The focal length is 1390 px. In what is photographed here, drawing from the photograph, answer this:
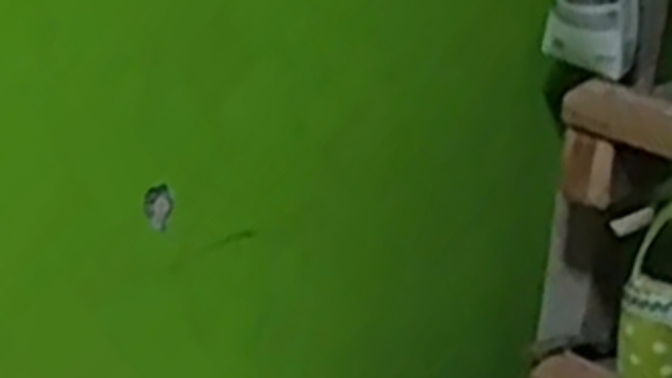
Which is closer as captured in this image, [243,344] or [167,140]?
[167,140]

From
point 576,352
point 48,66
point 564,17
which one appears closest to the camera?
point 48,66

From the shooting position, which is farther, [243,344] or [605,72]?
[605,72]

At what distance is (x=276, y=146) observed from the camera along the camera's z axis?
2.735 feet

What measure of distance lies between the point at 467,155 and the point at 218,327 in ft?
0.857

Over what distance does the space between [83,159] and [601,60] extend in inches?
15.14

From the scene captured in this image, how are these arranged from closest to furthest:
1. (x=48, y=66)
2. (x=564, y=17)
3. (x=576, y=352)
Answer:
(x=48, y=66), (x=564, y=17), (x=576, y=352)

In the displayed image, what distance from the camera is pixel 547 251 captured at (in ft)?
3.467

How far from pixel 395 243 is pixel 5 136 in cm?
35.6

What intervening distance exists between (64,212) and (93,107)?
5.7cm

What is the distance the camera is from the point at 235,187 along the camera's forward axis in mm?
802

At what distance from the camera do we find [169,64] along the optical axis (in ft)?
2.455

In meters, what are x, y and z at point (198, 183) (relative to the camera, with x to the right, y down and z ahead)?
(-0.077, -0.003, 0.771)

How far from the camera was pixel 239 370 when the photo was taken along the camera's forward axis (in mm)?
848

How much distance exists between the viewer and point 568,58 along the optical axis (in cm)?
95.3

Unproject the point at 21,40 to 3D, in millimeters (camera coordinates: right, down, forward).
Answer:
(-152, -72, 672)

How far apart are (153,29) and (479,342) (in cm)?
44.5

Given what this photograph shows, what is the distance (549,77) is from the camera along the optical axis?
98.6cm

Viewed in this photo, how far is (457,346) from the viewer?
105.1cm

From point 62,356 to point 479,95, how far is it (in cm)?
37.7

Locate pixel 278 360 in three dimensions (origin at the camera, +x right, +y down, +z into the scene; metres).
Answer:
(-0.037, 0.110, 0.889)

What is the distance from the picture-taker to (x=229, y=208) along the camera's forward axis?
0.797 meters

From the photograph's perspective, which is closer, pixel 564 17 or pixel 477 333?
pixel 564 17
